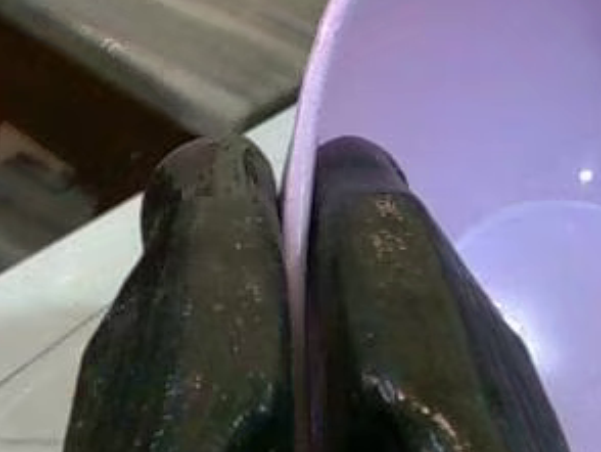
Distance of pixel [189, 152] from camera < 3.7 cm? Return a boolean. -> False
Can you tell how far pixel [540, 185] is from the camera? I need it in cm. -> 14.5 cm
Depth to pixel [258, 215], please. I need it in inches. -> 2.9 in
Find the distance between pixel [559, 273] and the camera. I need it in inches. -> 5.7 in
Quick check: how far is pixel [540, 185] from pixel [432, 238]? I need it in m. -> 0.079 m
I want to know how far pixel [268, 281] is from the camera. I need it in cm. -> 6.7 cm
